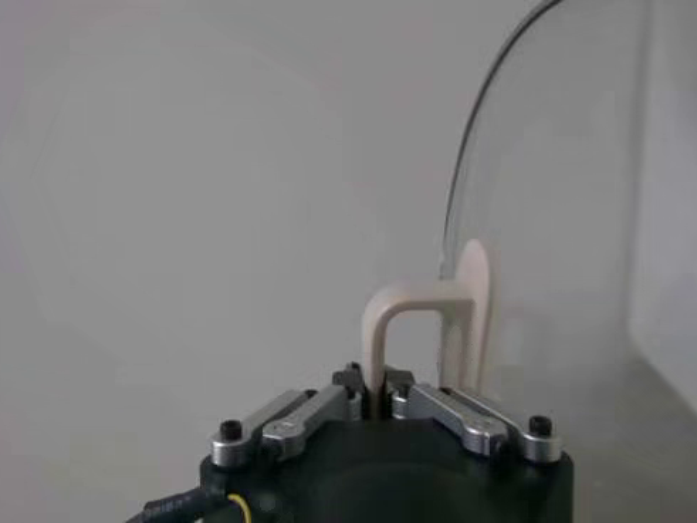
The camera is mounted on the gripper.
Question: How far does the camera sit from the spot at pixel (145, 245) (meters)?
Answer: Approx. 0.576 m.

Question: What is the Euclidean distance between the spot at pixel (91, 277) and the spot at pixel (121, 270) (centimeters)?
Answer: Approx. 4.4 cm.

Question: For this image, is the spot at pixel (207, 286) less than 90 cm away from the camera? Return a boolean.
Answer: True

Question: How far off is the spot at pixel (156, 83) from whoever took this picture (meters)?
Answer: Approx. 0.512 m.

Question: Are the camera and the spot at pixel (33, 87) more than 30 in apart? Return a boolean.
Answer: False

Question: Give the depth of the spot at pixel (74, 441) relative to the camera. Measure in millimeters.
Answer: Approx. 678 mm.

